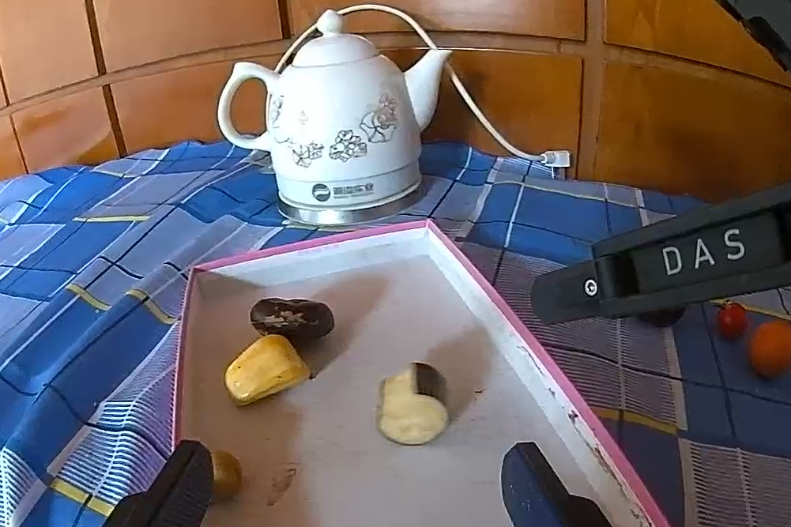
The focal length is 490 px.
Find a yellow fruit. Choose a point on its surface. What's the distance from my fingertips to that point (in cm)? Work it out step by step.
Where the fingertips would meet: at (355, 444), depth ≈ 13.1 cm
Yellow fruit: at (269, 367), depth ≈ 25.5 cm
Ahead = object depth - fingertip depth = 25.5 - 13.1 = 12.4 cm
Right of the fingertips ≈ -4.6 cm
Down from the fingertips ≈ -0.8 cm
Distance = √(ahead² + right² + down²) = √(12.4² + (-4.6)² + (-0.8)²) = 13.2 cm
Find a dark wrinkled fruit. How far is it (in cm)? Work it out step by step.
Location: (300, 320)
Edges: (250, 319), (333, 321)
Span in the image = √((333 - 250)² + (321 - 319)²) = 83 px
Physical span ≈ 4.9 cm
Depth = focal length × physical span / span in the image = 490 × 4.9 / 83 = 28.9 cm
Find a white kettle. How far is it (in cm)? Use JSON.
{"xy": [348, 121], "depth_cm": 39.8}
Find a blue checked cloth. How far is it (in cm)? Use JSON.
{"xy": [14, 349], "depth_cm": 31.8}
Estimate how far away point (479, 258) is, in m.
0.37
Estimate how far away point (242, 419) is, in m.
0.26
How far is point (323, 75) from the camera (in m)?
0.39
